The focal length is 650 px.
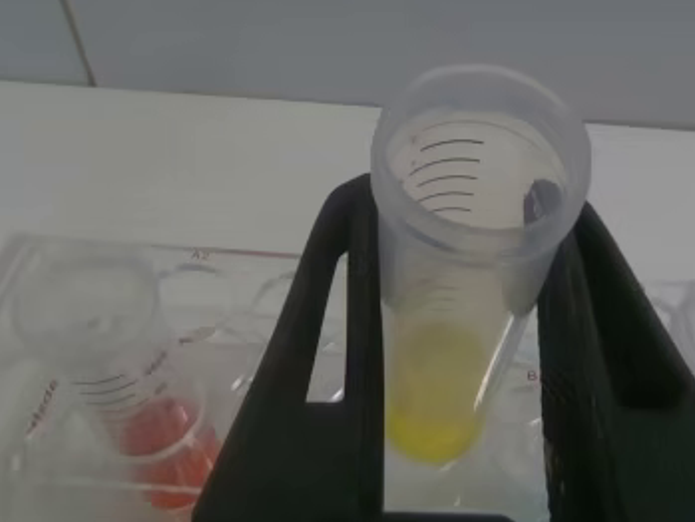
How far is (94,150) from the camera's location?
1.220 feet

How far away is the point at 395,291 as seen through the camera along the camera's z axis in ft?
0.369

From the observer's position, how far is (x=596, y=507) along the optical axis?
0.072 metres

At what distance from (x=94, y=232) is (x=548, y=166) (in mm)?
278

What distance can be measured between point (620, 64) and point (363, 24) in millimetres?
146

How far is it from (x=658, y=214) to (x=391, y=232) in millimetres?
277

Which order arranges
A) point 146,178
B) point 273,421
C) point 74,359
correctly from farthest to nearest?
point 146,178 > point 74,359 > point 273,421

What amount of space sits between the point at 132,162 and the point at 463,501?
250 mm

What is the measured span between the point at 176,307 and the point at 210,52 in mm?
161

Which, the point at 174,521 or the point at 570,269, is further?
the point at 174,521

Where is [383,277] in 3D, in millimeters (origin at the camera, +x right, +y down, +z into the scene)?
(7, 3, 114)

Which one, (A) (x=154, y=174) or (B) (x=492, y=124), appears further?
(A) (x=154, y=174)

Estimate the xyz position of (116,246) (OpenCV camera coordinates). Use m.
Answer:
(-0.113, -0.008, 0.329)

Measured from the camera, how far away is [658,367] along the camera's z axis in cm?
8.2

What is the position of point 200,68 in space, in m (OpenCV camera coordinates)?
(-0.086, -0.113, 0.383)

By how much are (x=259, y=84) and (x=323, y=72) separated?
0.040 meters

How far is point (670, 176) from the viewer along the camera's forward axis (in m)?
0.348

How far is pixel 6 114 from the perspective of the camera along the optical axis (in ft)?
1.282

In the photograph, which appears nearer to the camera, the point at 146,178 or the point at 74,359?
the point at 74,359

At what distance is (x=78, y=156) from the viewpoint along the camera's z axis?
14.58 inches

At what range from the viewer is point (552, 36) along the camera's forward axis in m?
0.339

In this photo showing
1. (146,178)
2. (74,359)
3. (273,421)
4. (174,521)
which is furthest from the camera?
(146,178)

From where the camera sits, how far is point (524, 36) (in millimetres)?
342
